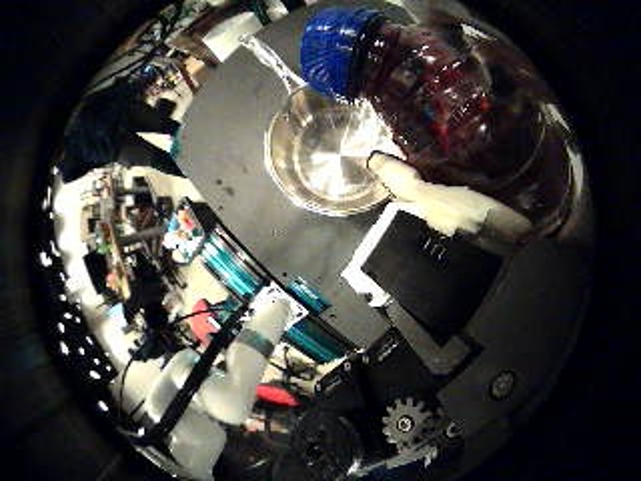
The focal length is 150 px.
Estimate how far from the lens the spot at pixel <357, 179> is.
9.3 in
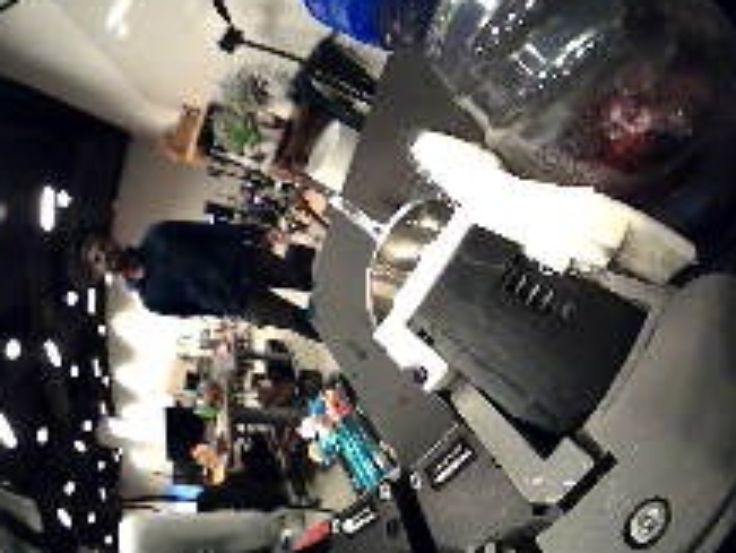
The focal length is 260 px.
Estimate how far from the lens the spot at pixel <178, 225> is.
42.8 in
